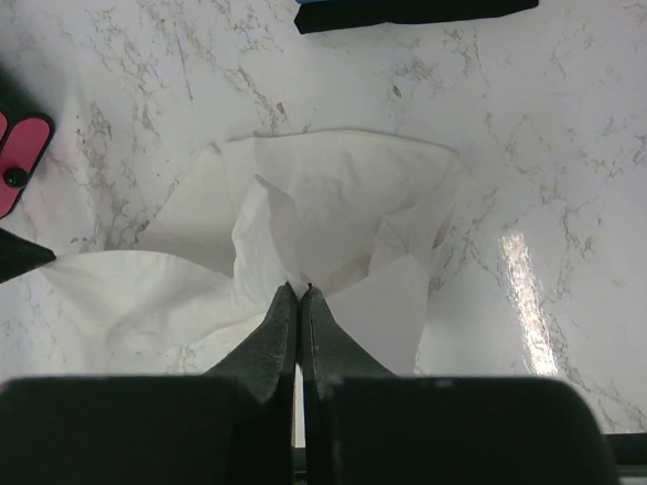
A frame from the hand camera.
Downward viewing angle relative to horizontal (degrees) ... 71°
